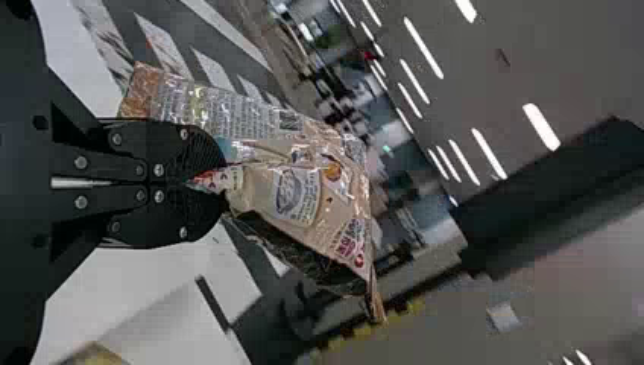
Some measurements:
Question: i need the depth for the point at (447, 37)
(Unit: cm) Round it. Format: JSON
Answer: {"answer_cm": 478}

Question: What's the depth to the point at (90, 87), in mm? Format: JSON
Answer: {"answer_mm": 476}

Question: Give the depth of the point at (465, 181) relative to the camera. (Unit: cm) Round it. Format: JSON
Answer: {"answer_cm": 944}

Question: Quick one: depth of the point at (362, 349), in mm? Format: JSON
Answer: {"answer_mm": 2107}

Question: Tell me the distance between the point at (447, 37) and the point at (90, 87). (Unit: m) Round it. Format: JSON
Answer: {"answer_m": 5.17}

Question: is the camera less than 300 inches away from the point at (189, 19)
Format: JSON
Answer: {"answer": true}

